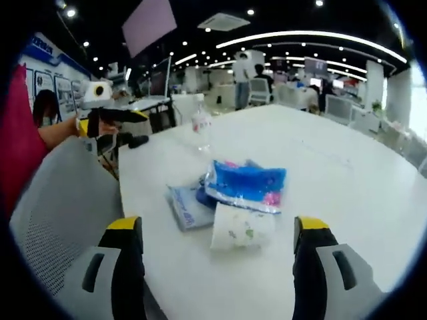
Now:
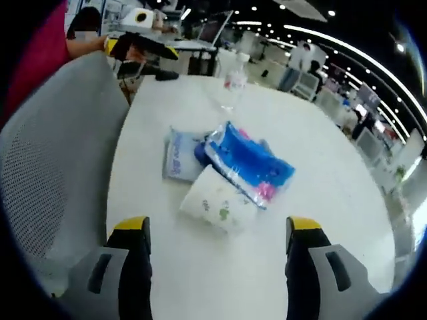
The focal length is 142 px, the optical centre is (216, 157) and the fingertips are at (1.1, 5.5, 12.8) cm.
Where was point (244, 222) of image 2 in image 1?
[268, 232]
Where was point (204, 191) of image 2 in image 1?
[225, 224]
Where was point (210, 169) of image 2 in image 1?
[220, 205]
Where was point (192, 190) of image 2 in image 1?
[215, 228]
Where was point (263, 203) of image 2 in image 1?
[276, 209]
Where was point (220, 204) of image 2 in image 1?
[242, 227]
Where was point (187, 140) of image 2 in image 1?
[186, 192]
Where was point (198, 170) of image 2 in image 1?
[208, 211]
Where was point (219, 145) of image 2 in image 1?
[216, 183]
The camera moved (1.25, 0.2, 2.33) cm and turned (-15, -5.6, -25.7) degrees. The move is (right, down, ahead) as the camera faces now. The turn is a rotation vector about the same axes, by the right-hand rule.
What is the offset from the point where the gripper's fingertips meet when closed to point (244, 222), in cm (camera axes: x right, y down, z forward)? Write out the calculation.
Same point in image 1: (268, 232)
Lens distortion: too large to triangulate
Depth ≈ 14.8 cm
Right of the camera ≈ 3.2 cm
Down from the camera ≈ 7.4 cm
From the fingertips = (right, down, depth) - fingertips = (3.2, 7.4, 14.8) - (1.1, 5.5, 12.8) = (2.1, 1.9, 2.0) cm
Between the fingers? no
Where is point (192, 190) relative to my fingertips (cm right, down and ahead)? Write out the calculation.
Same point in image 1: (215, 228)
Lens distortion: too large to triangulate
Depth ≈ 14.4 cm
Right of the camera = (x - centre x) · depth / focal length = (192 - 216) · 14.4 / 142 = -2.4 cm
Down from the camera = (y - centre y) · depth / focal length = (190 - 157) · 14.4 / 142 = 3.3 cm
From the fingertips = (right, down, depth) - fingertips = (-2.4, 3.3, 14.4) - (1.1, 5.5, 12.8) = (-3.5, -2.2, 1.6) cm
Between the fingers? no
